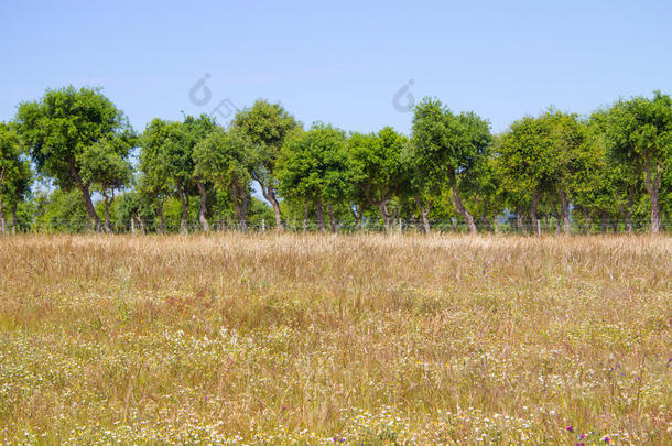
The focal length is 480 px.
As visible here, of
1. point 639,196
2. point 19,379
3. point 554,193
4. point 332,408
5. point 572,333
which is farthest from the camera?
point 639,196

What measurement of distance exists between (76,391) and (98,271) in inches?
239

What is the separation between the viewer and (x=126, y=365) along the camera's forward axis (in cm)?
486

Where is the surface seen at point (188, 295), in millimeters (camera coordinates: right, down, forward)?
(-2345, 1160, 7699)

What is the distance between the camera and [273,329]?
19.8ft

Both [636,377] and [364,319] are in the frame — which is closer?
[636,377]

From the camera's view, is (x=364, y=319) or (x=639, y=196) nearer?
(x=364, y=319)

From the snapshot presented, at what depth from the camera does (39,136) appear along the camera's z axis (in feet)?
150

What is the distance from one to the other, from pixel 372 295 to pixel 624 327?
3356 mm

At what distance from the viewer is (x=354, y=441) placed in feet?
10.6

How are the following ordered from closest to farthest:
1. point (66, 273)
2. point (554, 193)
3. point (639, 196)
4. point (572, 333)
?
point (572, 333)
point (66, 273)
point (554, 193)
point (639, 196)

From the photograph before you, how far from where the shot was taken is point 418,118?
136ft

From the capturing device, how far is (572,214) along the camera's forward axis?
7381 cm

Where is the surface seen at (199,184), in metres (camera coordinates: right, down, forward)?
(-15.13, -4.29, 53.69)

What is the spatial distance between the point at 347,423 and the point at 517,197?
5902 cm

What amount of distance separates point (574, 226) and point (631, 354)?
62.2 meters

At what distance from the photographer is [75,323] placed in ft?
21.2

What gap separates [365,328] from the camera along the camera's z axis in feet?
19.9

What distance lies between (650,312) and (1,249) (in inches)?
533

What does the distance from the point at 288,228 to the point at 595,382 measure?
40.4 ft

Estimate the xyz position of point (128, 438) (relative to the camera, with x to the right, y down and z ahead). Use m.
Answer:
(-1.40, 1.45, 3.25)

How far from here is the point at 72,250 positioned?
11.7m

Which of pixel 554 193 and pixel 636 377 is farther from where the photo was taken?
pixel 554 193
